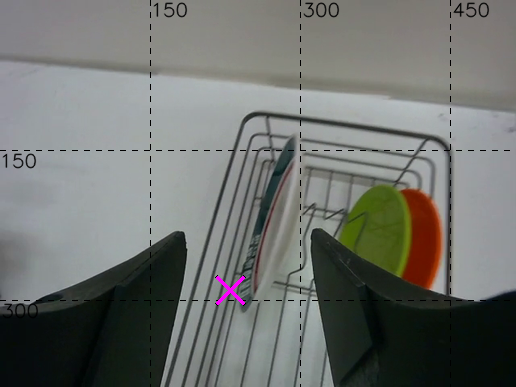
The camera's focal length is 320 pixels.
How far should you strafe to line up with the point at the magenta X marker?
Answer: It's 3.4cm to the left.
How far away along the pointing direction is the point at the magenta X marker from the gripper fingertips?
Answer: About 9.7cm.
